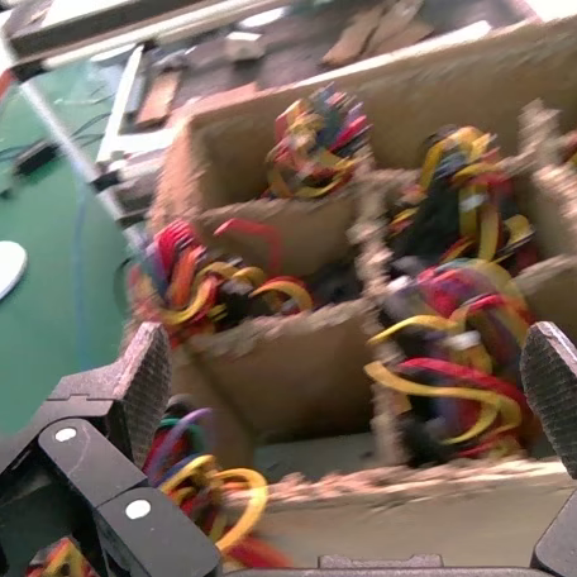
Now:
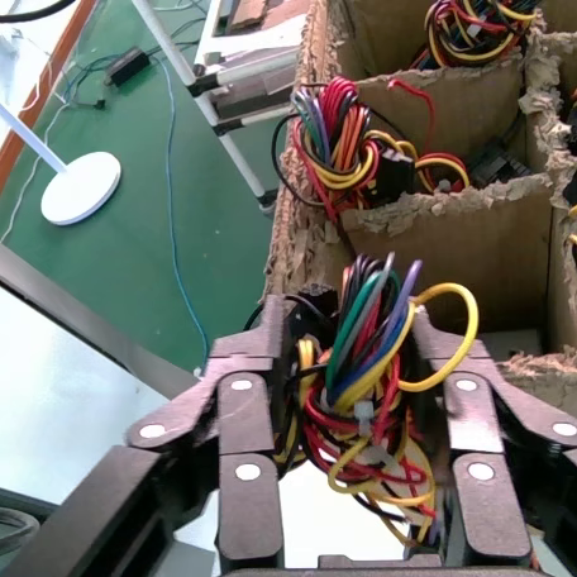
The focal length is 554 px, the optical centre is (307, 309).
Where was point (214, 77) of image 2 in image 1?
[116, 174]
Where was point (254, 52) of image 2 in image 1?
[157, 151]
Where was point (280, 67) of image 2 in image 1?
hidden
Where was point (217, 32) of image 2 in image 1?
[123, 128]
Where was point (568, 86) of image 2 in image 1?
[393, 215]
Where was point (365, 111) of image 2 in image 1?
[200, 251]
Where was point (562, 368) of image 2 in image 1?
[359, 488]
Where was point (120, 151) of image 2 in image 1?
[26, 239]
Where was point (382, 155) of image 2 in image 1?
[220, 287]
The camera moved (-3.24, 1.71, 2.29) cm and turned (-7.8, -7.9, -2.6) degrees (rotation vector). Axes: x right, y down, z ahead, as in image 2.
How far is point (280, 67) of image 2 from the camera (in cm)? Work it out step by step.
Same point in image 1: hidden, so can't triangulate
Depth ≈ 105.1 cm
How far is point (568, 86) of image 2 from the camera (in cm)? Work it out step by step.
Same point in image 1: (393, 215)
Lens distortion: small
Corrected for the turn = (393, 215) rotated by (7.8, 7.9, 2.6) degrees = (484, 137)
Parallax in x = 484 − 568 = -84 px
Pixels from centre = 484 − 307 = 177 px
Depth = (focal length × move right − pixels from centre × move ahead) / parallax = (554 × (-3.24) − 177 × 2.29) / (-84) = (-1794.96 − 405.33) / (-84) = -2200.29 / (-84) = 26.2 cm
